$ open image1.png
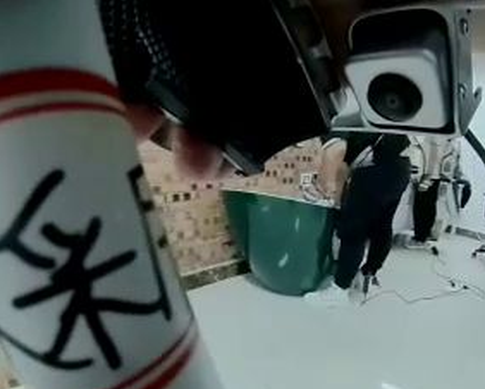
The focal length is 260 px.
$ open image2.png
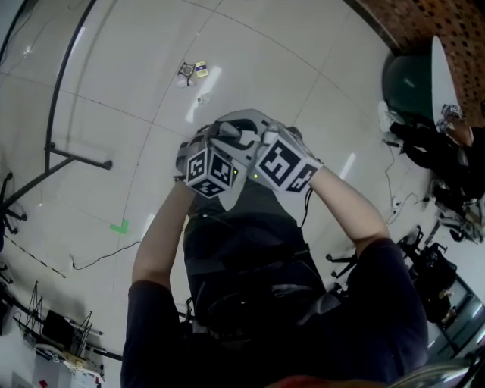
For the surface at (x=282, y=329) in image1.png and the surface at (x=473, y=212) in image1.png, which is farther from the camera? The surface at (x=473, y=212) in image1.png.
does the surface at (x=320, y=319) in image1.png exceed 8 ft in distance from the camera No.
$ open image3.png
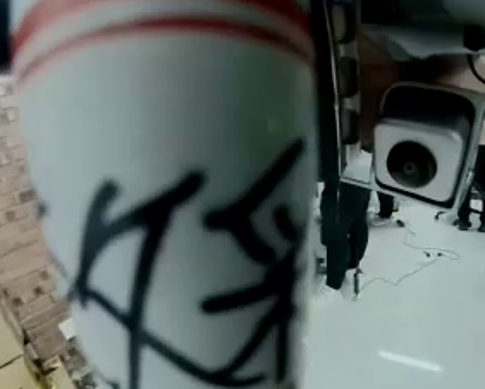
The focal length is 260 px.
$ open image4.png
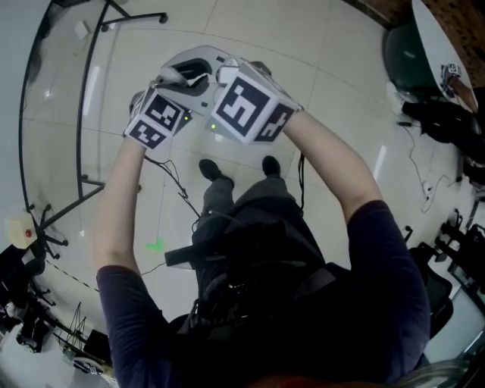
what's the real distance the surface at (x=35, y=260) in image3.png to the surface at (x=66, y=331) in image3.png About 1.3 ft.
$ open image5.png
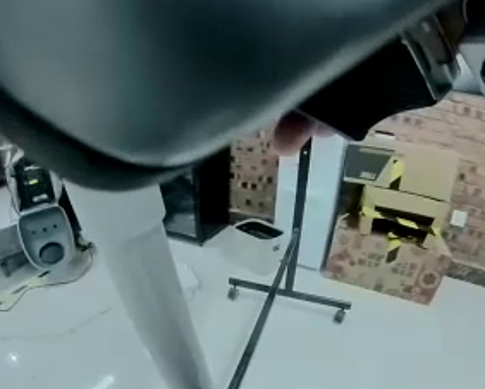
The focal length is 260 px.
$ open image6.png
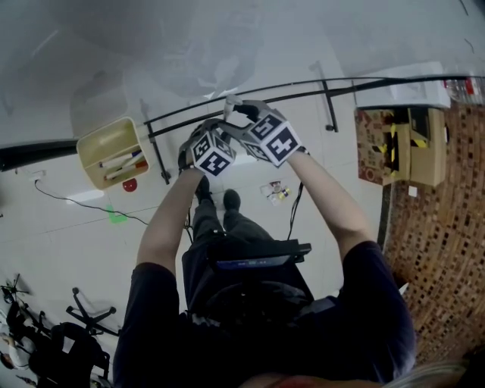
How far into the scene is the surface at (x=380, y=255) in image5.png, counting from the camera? About 4.0 ft.
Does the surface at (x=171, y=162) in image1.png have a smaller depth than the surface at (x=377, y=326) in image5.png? No.
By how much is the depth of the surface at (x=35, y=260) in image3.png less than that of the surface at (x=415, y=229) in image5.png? 0.6 ft.
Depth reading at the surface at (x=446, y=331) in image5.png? About 3.2 ft.
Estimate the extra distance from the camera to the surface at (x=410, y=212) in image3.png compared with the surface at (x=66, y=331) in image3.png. About 7.4 ft.
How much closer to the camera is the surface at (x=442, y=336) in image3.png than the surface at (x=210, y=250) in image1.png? 2.5 ft.
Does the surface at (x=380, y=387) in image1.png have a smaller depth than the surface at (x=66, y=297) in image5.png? Yes.
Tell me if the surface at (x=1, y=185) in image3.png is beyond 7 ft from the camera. No.
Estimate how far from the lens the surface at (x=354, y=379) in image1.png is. About 2.8 ft.
